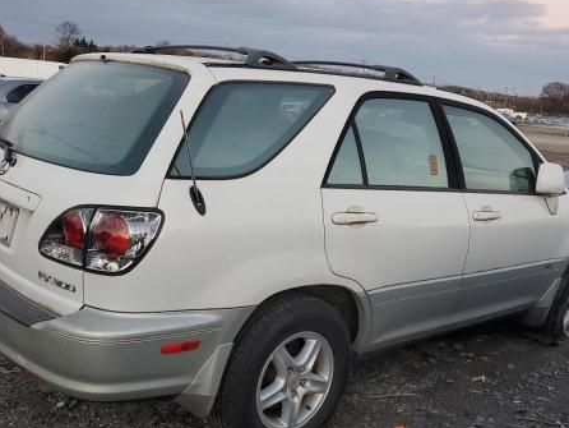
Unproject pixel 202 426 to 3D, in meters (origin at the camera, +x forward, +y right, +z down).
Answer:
(3.17, -0.41, 1.05)

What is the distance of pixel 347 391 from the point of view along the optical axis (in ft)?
12.2

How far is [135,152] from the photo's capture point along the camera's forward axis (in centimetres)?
254

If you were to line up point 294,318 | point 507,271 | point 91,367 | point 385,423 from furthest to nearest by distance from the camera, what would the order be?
point 507,271, point 385,423, point 294,318, point 91,367

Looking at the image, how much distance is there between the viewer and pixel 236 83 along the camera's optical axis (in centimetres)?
283

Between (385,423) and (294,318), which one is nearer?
(294,318)

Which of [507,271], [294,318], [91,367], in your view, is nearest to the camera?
[91,367]

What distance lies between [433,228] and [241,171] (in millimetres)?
1218

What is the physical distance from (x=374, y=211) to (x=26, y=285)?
1.58 metres

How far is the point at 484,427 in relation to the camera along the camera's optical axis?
349 centimetres

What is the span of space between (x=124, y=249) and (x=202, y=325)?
0.42m

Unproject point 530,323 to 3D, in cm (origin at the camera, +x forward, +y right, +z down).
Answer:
(468, 175, 78)

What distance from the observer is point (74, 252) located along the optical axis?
2434 millimetres

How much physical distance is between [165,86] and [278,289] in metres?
0.97

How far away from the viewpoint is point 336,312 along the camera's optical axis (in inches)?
119

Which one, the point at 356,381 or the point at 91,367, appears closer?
the point at 91,367

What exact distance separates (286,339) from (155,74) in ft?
4.20

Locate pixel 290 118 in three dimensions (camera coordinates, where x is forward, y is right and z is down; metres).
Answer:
(2.96, 0.02, -0.43)

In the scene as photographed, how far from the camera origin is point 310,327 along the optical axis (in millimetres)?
2887

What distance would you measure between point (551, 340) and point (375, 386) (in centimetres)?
164

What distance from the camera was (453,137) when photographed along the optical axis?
3.77m

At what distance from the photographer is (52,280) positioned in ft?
8.16

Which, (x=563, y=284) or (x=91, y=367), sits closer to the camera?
(x=91, y=367)
